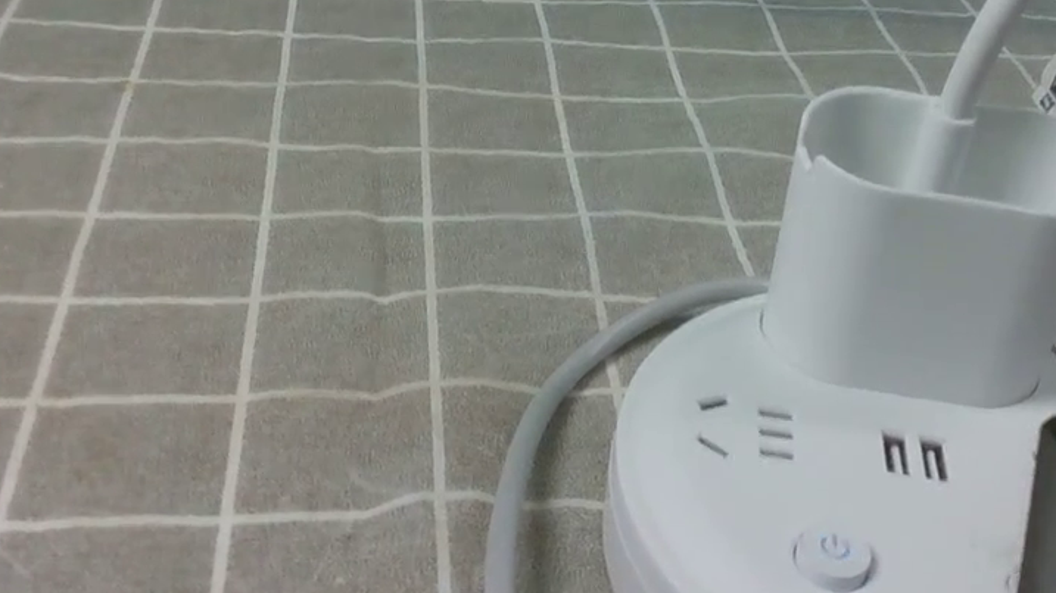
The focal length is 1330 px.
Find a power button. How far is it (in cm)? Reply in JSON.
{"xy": [834, 555], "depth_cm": 27.0}
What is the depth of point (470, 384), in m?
0.348
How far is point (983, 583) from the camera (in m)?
0.273
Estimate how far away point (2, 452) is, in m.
0.314
